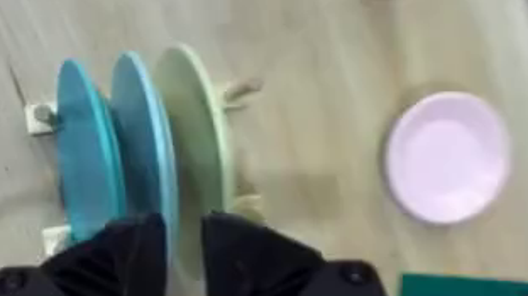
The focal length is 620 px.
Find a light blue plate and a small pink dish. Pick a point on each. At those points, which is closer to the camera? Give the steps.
Light blue plate: at (88, 149), depth: about 26.7 cm
Small pink dish: at (449, 142), depth: about 38.2 cm
Depths: 26.7 < 38.2
Closer: light blue plate
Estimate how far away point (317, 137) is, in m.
0.376
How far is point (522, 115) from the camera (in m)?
0.396
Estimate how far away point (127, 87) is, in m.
0.272
